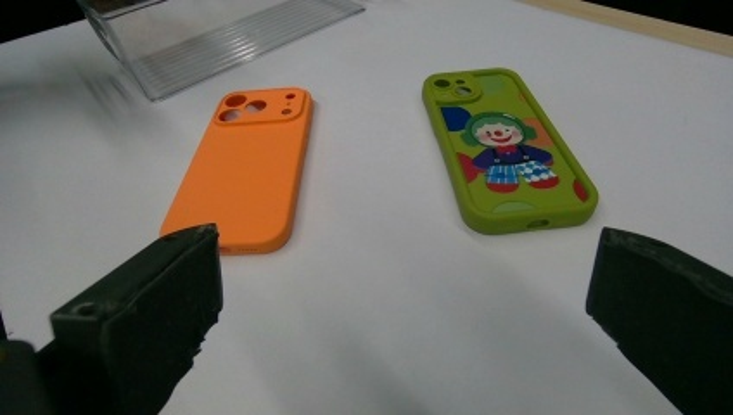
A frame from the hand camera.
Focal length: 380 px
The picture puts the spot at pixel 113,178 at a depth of 26.7 cm.
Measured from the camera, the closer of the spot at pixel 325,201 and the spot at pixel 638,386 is the spot at pixel 638,386.
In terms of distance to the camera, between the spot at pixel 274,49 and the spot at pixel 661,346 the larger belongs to the spot at pixel 274,49.
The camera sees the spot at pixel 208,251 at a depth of 7.1 cm.
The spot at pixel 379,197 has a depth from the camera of 23.3 cm.
